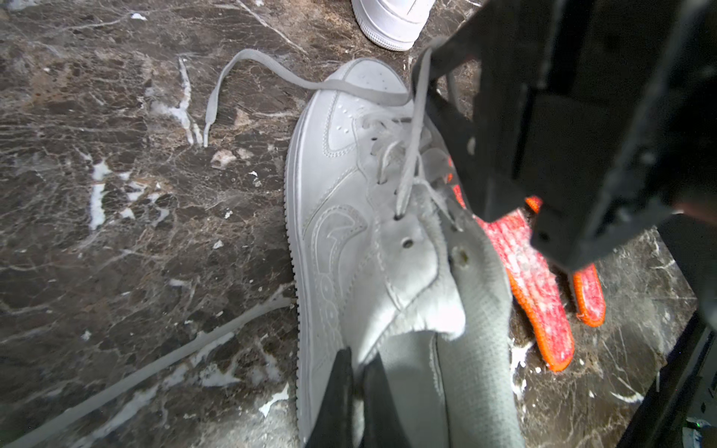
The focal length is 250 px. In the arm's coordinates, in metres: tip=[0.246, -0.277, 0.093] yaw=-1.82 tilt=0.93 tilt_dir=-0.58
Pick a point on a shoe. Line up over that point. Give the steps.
Shoe: at (342, 240)
Where the gripper would land: (329, 353)
Gap right in the picture ~ -0.002 m
Gap up in the picture ~ 0.047 m
Picture right, in the arm's axes = (cos(yaw), sin(yaw)) = (cos(-1.82), sin(-1.82)) = (-0.247, -0.969)
Picture up, in the arm's axes = (-sin(yaw), cos(yaw)) = (0.969, -0.247)
Move = gap right * picture right + gap up * picture up = -0.002 * (-0.247, -0.969) + 0.047 * (0.969, -0.247) = (0.046, -0.010) m
Goal = tip + move = (0.246, -0.277) + (0.046, -0.010) = (0.292, -0.287) m
Distance to move = sqrt(0.046**2 + (-0.010)**2) = 0.047 m
Lined up before moving (within 0.02 m)? 0.047 >= 0.02, so no
